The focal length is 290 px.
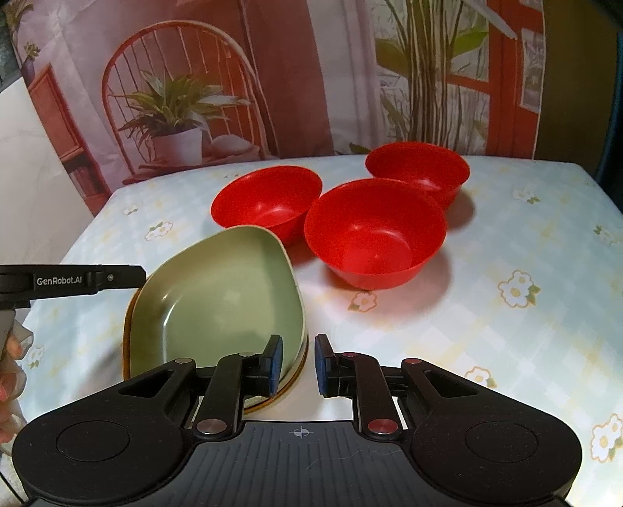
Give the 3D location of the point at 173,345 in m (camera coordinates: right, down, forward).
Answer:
(-0.091, 0.052, 0.191)

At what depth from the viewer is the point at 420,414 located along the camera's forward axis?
0.207ft

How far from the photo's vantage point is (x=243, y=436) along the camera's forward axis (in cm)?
5.4

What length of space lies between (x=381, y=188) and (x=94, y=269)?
252mm

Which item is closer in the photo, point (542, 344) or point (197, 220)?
point (542, 344)

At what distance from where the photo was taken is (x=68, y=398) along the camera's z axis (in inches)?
8.65

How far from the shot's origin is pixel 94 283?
0.525ft

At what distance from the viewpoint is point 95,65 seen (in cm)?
41.2

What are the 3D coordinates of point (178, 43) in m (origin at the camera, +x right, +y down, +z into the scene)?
(-0.226, -0.428, 0.382)

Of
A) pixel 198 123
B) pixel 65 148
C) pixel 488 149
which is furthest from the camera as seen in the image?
pixel 65 148

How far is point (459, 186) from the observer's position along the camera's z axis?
0.250 m

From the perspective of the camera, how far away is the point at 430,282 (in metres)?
0.242

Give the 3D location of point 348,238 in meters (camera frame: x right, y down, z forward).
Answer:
(0.047, -0.033, 0.280)

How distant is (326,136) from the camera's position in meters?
0.501

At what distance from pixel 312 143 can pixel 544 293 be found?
46.7 centimetres

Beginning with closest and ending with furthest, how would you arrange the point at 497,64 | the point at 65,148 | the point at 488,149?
the point at 497,64 → the point at 488,149 → the point at 65,148

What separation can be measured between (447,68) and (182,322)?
1.646ft

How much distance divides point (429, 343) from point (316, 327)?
9.2 centimetres

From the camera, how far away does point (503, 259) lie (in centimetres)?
23.7

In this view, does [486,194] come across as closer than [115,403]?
No

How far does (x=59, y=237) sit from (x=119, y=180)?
0.470m

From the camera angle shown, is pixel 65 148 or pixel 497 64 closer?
pixel 497 64

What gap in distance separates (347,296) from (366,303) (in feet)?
0.061
